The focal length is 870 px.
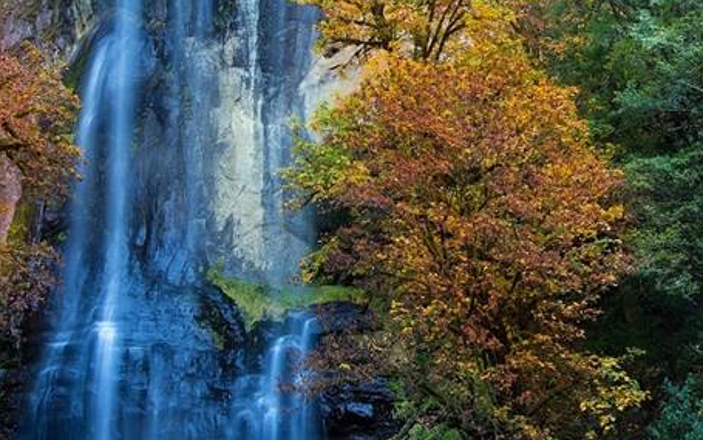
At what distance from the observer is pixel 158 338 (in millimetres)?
25238

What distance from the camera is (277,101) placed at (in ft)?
94.9

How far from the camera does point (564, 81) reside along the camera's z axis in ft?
62.8

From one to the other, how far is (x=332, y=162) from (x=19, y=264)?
7563 mm

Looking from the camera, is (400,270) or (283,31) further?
(283,31)

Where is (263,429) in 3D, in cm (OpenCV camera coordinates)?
(-212, 519, 2302)

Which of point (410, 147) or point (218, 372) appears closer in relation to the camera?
point (410, 147)

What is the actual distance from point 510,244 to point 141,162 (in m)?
18.7

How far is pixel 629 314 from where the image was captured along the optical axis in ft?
53.4

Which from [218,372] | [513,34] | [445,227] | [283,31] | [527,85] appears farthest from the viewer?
[283,31]

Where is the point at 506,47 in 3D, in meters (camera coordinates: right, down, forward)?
(3.11, -3.48, 17.13)

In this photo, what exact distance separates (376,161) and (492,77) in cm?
230

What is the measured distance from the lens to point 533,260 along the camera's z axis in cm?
1153

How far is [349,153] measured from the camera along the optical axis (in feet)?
57.0

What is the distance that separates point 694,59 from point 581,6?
4.28 metres

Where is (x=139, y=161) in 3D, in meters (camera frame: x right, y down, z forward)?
(-6.55, -1.91, 28.24)

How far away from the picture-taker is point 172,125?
2871 cm

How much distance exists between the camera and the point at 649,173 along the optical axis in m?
15.3

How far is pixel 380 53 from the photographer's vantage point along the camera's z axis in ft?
58.9

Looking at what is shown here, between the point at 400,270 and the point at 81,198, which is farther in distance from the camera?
the point at 81,198

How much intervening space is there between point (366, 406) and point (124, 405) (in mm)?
6309

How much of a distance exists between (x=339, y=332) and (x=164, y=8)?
13.1m

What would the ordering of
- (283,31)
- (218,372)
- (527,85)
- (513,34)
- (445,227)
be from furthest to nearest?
(283,31) > (218,372) > (513,34) > (527,85) > (445,227)
